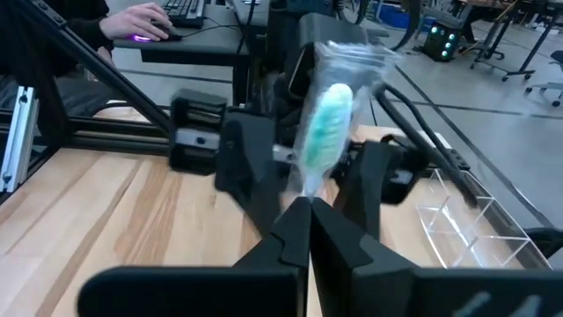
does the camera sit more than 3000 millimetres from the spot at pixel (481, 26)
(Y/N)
Y.
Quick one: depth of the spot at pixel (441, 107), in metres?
3.043 metres, roughly.
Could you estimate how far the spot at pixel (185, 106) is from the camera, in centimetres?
The camera is 17.5 centimetres from the spot at pixel (185, 106).
